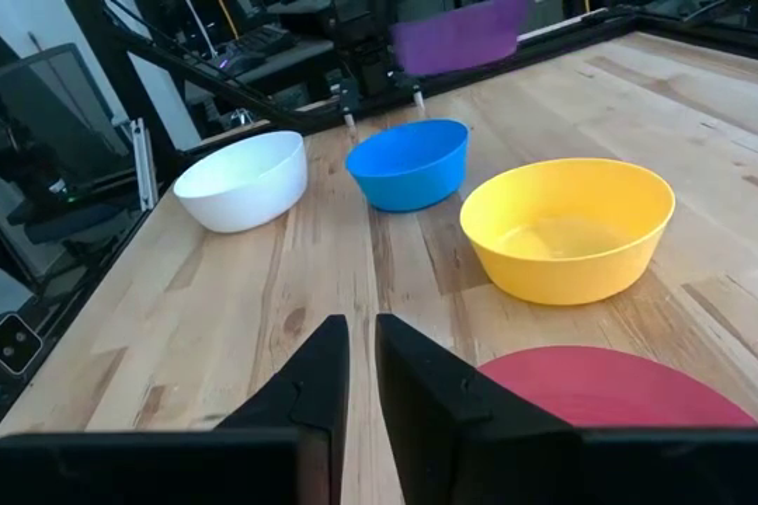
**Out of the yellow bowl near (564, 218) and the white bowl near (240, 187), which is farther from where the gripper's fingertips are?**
white bowl

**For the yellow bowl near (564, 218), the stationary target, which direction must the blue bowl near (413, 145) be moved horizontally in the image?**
right

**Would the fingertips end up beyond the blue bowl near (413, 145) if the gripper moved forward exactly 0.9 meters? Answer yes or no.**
yes

